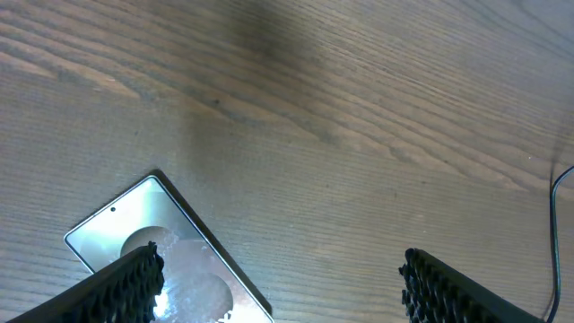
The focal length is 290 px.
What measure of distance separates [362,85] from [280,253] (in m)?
0.186

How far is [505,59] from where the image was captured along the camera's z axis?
14.42 inches

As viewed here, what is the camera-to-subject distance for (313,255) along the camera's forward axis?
0.273 metres

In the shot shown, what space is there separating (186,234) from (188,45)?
16.2 centimetres

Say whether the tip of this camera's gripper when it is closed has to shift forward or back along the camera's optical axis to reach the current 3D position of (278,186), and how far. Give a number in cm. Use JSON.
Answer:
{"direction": "forward", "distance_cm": 17.2}

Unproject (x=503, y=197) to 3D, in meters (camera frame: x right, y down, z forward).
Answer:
(0.260, 0.043, 0.350)

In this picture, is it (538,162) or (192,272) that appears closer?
(192,272)

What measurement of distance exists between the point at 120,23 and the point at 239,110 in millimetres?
119

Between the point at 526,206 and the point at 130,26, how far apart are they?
47.5 centimetres

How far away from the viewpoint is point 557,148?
0.383 metres

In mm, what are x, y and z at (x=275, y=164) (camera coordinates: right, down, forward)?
(-12, 2, 268)

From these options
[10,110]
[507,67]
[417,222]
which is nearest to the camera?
[10,110]

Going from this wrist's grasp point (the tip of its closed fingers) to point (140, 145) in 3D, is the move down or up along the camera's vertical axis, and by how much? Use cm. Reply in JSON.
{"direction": "up", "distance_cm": 4.7}

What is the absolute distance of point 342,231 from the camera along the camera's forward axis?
283mm

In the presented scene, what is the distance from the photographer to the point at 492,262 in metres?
0.338

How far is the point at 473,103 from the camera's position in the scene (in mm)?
345

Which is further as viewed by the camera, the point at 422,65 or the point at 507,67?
the point at 507,67

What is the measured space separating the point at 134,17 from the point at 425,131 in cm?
30.4

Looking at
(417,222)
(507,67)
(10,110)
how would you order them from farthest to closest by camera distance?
(507,67) > (417,222) > (10,110)

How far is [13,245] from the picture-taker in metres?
0.207

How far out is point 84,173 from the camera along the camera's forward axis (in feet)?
0.730

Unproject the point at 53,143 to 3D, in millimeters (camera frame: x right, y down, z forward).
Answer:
(-178, -14, 218)

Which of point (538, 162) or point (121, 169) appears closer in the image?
point (121, 169)

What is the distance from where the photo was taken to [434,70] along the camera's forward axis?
33.1 centimetres

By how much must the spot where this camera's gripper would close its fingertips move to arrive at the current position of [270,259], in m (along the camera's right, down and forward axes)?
(-0.016, 0.054, 0.165)

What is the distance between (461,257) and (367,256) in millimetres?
122

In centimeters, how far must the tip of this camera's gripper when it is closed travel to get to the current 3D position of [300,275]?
18.7
